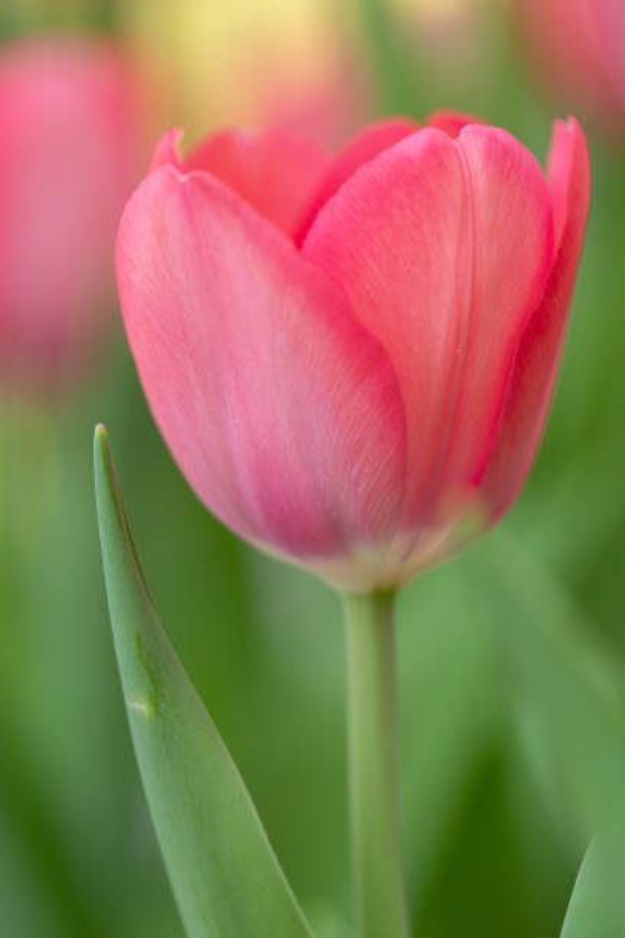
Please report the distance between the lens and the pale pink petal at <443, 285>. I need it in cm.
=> 25.0cm
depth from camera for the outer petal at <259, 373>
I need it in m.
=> 0.251m
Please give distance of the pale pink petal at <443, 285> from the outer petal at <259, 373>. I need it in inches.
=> 0.9in
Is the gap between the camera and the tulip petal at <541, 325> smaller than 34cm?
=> Yes
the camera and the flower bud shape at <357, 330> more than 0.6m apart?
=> No
